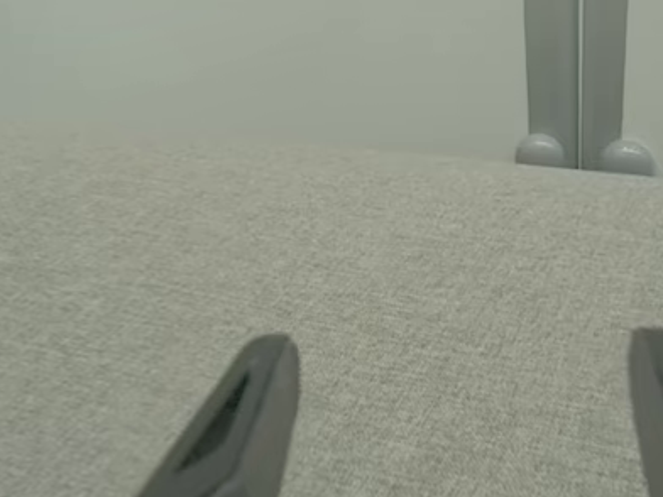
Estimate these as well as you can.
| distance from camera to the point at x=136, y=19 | 76.9 centimetres. |
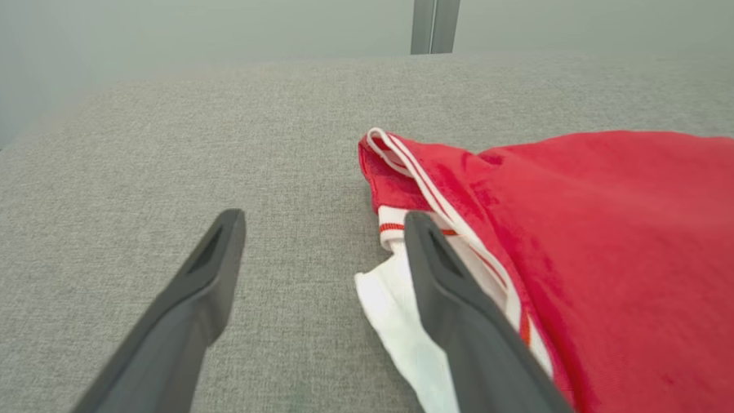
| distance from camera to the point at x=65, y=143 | 28.6 centimetres. |
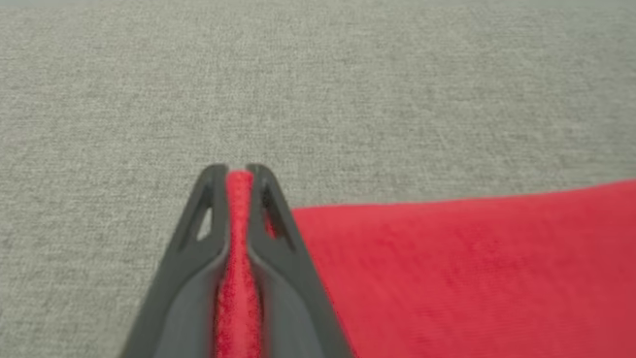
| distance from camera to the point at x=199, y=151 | 15.6 centimetres. |
